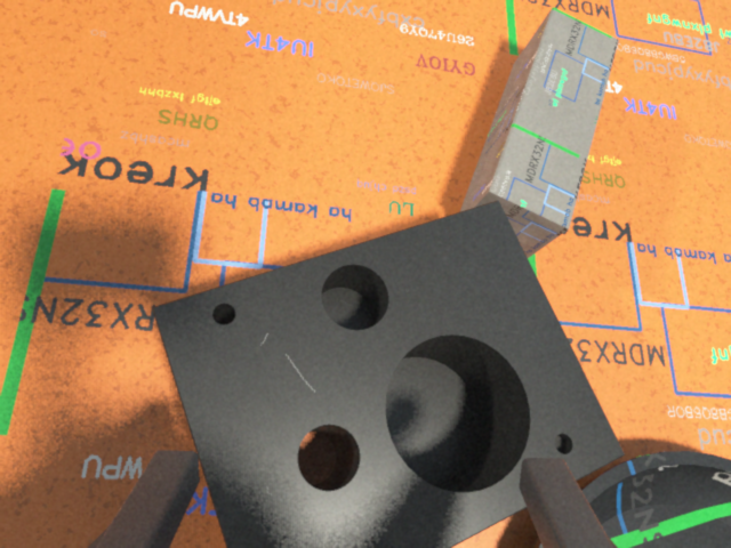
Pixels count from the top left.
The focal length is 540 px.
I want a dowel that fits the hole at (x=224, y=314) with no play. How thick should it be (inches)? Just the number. 0.3
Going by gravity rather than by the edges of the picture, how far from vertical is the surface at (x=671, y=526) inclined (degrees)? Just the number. 90
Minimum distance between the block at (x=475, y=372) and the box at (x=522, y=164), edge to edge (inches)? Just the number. 0.2
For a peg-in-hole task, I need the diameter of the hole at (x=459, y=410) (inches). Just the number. 1.9
